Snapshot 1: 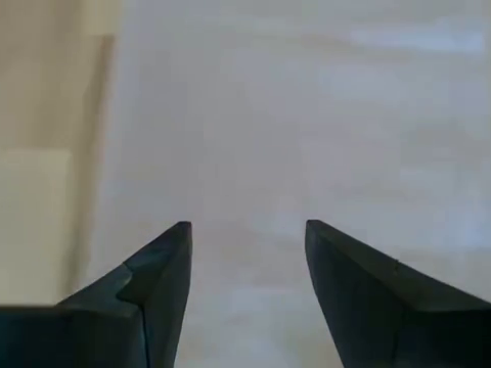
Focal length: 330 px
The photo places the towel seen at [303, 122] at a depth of 20.0 cm.
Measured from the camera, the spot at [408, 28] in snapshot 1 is 22.2 cm away.
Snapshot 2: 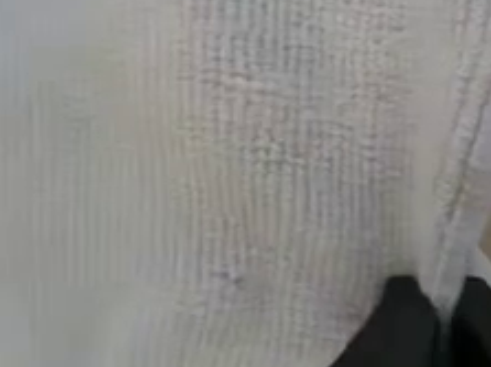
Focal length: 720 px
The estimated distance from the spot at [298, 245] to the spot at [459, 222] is 2.4 cm.
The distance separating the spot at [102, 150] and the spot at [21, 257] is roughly 2.4 cm.
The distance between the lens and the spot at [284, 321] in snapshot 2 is 10.8 cm.
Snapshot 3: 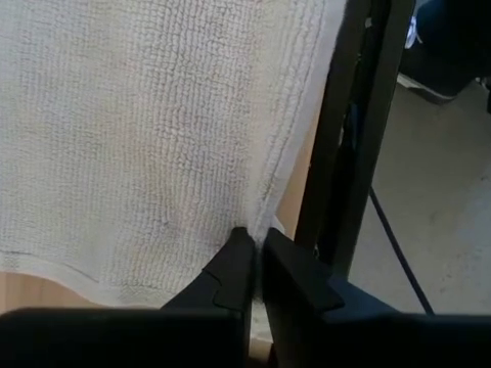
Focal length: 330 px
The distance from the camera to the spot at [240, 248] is 8.8 cm.
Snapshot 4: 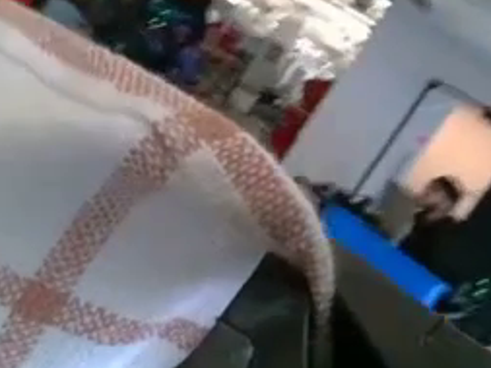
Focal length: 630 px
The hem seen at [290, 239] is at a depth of 10.4 cm.
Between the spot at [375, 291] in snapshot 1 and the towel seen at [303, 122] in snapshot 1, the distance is 14.3 cm.
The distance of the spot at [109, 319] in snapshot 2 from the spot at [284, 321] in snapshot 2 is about 2.9 cm.
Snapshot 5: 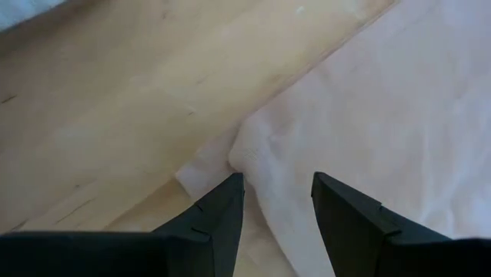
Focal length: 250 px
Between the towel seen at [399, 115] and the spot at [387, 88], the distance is 1.8 cm.
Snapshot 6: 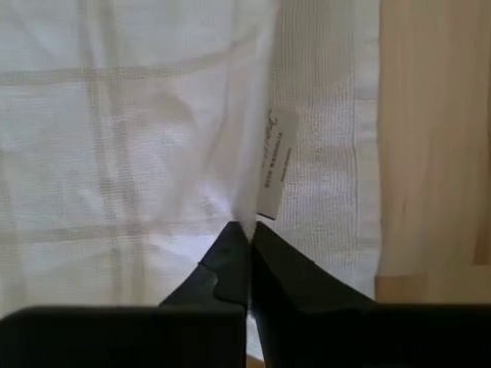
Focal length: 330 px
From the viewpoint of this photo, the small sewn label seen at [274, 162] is 17.5 cm away.
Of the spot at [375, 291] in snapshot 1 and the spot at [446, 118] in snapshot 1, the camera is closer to the spot at [375, 291] in snapshot 1.
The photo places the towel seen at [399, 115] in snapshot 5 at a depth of 14.5 cm.
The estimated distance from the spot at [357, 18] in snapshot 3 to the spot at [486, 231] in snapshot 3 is 89.5 cm.
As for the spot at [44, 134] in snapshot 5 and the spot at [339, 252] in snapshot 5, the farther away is the spot at [44, 134] in snapshot 5.
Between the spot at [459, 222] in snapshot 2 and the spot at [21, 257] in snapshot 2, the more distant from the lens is the spot at [21, 257] in snapshot 2.
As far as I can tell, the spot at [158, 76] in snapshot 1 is 19.1 cm from the camera.
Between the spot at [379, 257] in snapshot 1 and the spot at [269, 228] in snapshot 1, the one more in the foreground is the spot at [379, 257] in snapshot 1.
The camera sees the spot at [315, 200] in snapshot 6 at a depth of 18.1 cm.
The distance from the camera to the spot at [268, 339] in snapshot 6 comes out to 7.8 cm.
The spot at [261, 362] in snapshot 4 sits 6.4 cm from the camera.
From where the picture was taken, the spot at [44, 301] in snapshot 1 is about 16.1 cm away.
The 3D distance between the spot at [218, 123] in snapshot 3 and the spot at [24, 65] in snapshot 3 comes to 6.1 cm.
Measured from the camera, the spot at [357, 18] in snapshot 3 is 9.0 cm away.
